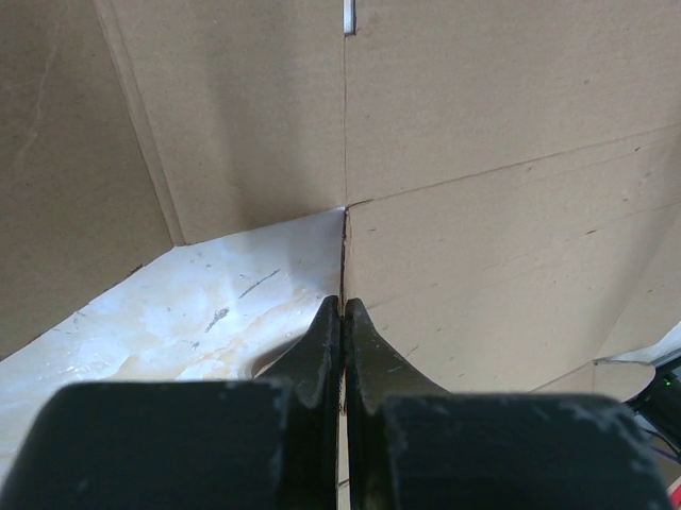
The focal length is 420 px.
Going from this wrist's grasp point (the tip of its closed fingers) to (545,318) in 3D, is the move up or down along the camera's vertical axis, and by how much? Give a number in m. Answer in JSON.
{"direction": "down", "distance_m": 0.025}

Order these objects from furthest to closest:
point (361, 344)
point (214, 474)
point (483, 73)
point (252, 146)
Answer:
point (483, 73)
point (252, 146)
point (361, 344)
point (214, 474)

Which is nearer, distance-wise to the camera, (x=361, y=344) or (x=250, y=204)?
(x=361, y=344)

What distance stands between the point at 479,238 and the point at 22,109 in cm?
18.1

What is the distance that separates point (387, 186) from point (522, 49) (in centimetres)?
7.1

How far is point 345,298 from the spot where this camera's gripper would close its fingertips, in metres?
0.038

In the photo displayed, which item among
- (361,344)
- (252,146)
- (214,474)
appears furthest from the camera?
(252,146)

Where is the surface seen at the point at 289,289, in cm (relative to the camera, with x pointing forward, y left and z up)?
(17.5, 2.3, -1.4)

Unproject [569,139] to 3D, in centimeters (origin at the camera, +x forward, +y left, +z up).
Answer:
(19.3, -10.5, 5.4)

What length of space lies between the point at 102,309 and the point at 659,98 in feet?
0.870

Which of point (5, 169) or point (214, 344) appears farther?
point (214, 344)

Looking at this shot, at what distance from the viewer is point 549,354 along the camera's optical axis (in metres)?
0.332

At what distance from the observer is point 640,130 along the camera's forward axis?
21.2 centimetres

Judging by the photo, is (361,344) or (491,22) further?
(491,22)

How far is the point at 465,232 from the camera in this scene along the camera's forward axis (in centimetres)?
19.9

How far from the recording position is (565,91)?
0.175 meters

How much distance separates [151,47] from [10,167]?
0.161 feet

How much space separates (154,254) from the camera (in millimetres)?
140

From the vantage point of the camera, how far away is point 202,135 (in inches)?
4.88

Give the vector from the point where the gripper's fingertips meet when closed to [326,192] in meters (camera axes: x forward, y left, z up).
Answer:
(0.004, 0.008, 0.042)

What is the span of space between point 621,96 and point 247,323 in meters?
0.199

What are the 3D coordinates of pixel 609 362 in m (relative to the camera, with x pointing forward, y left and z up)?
(0.406, -0.260, -0.106)

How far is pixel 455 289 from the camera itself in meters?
0.223

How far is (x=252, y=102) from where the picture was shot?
0.124 metres

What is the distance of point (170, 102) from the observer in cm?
11.5

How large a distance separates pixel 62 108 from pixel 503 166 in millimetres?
163

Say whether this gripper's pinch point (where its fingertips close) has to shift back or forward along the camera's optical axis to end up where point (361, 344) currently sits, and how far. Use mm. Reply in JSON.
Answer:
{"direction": "back", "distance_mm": 49}
